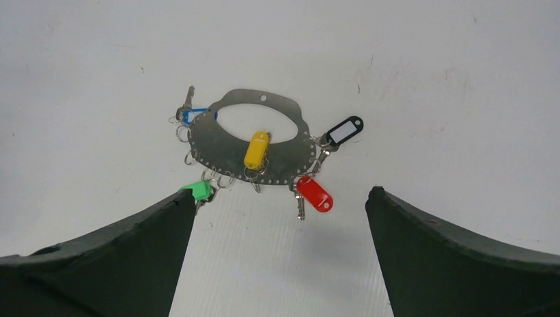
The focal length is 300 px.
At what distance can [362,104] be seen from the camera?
358 mm

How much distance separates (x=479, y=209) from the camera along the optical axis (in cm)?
30.1

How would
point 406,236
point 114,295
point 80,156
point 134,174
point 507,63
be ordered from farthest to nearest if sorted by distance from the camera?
point 80,156 → point 134,174 → point 507,63 → point 406,236 → point 114,295

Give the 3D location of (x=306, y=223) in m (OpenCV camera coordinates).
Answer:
(0.031, 0.074, 0.336)

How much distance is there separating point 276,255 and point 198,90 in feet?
0.81

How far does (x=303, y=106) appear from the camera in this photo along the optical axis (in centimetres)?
37.4

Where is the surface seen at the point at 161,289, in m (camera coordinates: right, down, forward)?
(-0.044, 0.048, 0.108)

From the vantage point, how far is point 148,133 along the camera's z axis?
0.42 metres

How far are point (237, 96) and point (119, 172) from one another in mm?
195

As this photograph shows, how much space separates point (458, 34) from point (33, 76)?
2.140ft

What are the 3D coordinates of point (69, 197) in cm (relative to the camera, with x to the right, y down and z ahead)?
(-30.0, 5.5, 41.9)

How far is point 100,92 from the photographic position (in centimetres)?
45.6

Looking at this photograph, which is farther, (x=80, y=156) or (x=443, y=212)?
(x=80, y=156)

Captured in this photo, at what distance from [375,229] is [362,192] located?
20.1cm

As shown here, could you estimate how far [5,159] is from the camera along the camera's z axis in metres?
0.47

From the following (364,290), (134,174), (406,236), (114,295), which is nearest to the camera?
(114,295)

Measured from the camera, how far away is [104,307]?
0.07 metres

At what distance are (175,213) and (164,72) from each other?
0.37 m

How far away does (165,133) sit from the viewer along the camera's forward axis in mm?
410

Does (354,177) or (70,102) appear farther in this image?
(70,102)

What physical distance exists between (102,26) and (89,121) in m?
0.17

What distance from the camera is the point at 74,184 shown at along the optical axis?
423 millimetres

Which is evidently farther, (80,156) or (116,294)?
(80,156)
